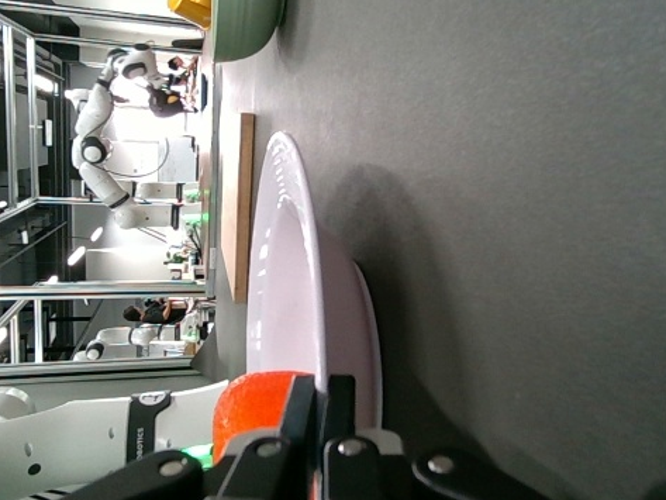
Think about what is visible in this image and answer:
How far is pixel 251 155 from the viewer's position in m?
0.66

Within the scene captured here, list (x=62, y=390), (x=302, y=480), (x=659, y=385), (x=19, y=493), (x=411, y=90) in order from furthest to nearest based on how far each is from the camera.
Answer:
(x=62, y=390) → (x=19, y=493) → (x=411, y=90) → (x=302, y=480) → (x=659, y=385)

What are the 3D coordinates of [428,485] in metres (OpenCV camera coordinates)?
(0.019, 0.046, 0.107)

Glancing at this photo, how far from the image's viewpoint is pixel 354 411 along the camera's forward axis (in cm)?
14.2

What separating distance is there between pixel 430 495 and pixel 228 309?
34.87 inches

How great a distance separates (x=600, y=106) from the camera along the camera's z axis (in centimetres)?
10.0

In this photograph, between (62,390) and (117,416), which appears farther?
(62,390)

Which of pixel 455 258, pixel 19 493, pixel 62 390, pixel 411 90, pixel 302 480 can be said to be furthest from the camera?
pixel 62 390

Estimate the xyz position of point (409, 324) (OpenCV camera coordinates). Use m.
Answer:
(0.027, 0.026, 0.192)

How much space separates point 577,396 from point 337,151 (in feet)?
0.65

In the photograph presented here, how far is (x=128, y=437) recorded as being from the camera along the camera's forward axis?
29.82 inches

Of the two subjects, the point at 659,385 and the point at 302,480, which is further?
the point at 302,480

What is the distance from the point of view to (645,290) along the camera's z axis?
91 mm

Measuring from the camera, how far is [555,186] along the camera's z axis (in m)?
0.11

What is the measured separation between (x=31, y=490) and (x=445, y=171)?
30.52 inches

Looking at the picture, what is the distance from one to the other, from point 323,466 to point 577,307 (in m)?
0.07

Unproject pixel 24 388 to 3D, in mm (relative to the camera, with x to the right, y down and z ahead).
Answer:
(-736, 328, 1330)

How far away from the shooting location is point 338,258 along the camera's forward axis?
0.20m

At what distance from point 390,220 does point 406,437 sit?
0.258 ft

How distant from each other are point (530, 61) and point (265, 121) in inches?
17.55

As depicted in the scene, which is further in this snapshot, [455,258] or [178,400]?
[178,400]

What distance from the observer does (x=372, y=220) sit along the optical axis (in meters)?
0.23

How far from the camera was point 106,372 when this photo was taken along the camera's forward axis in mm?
1414
